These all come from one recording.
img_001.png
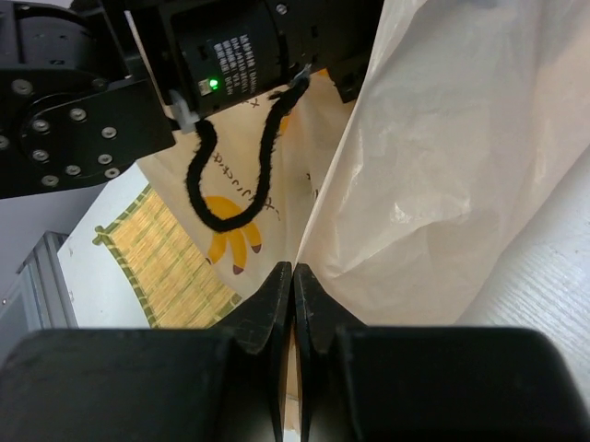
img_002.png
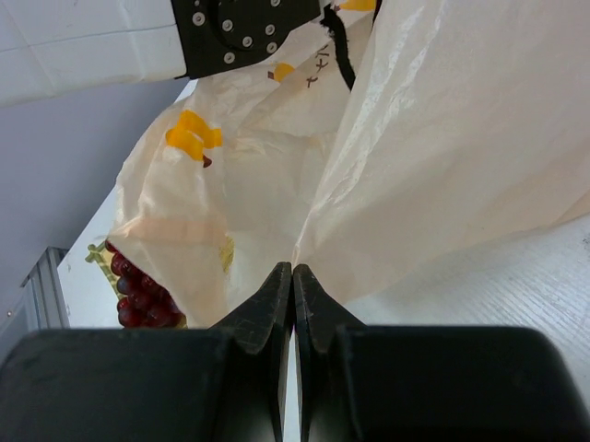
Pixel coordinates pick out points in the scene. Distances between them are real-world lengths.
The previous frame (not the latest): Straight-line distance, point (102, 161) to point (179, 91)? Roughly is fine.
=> 5 cm
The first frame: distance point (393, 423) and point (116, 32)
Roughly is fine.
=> 17 cm
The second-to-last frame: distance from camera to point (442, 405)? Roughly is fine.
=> 3 cm
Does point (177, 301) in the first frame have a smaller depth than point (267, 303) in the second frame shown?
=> No
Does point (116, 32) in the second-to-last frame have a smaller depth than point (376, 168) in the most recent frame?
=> Yes
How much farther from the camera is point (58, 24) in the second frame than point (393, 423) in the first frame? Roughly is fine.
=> 12 cm
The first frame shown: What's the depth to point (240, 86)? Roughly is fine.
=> 18 cm
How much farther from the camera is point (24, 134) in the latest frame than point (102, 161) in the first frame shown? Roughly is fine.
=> 32 cm
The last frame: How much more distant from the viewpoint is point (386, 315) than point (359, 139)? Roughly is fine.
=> 6 cm
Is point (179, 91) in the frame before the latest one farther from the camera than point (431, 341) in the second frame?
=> Yes
